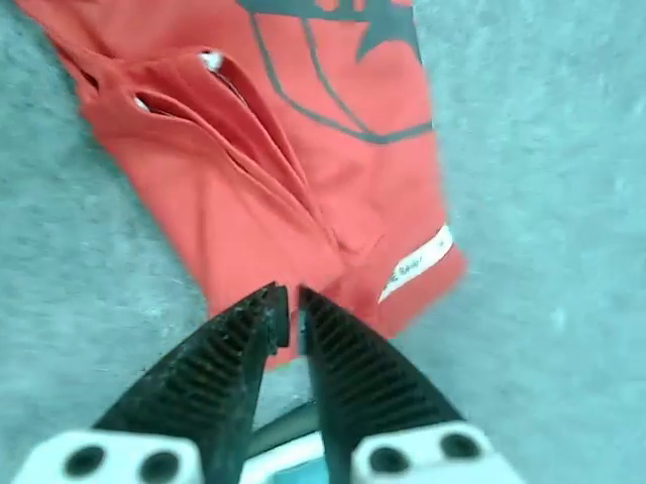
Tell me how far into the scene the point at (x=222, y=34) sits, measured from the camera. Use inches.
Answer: 7.1 inches.
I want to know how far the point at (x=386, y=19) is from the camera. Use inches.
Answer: 7.7 inches or so.
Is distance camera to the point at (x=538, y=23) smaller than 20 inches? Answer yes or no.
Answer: Yes.
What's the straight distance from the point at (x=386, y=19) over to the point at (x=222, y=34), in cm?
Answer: roughly 6.9 centimeters
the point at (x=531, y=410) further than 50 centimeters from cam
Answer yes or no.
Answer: No.
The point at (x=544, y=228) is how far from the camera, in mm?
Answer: Its depth is about 249 millimeters.
